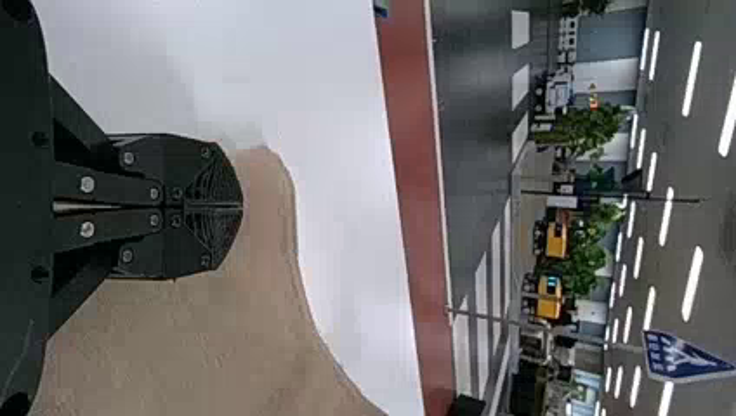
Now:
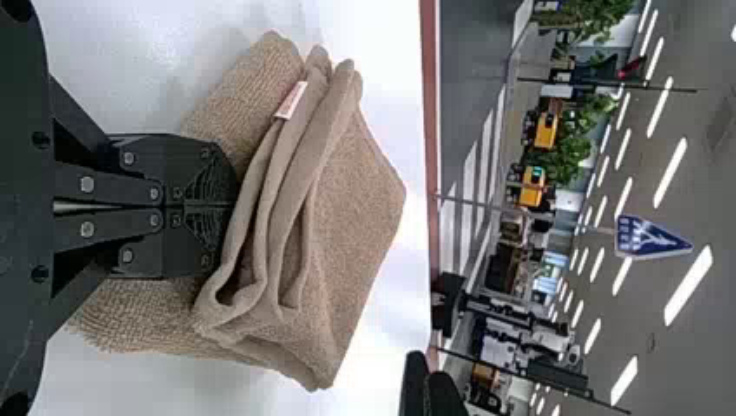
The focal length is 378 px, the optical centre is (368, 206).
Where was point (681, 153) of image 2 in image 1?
[699, 263]
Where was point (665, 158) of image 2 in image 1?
[684, 268]
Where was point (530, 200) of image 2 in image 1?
[548, 312]
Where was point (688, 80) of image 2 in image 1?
[688, 191]
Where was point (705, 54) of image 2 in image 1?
[698, 168]
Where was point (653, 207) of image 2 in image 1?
[683, 320]
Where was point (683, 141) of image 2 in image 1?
[698, 250]
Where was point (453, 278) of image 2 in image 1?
[473, 402]
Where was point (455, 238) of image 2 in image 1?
[471, 356]
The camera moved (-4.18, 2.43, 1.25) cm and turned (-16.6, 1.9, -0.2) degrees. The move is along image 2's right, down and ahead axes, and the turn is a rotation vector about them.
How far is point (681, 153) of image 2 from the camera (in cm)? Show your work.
In image 1: (699, 263)
Lens distortion: small
With the camera's turn undone = (699, 263) rotated by (16.6, -1.9, 0.2) degrees = (677, 154)
Shift in x = 677 − 681 = -4 px, too small to triangulate
Estimated depth ≈ 561.2 cm
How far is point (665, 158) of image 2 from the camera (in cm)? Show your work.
In image 1: (684, 268)
Lens distortion: small
With the camera's turn undone = (684, 268) rotated by (16.6, -1.9, 0.2) degrees = (662, 159)
Shift in x = 662 − 665 = -3 px, too small to triangulate
Estimated depth ≈ 631.7 cm
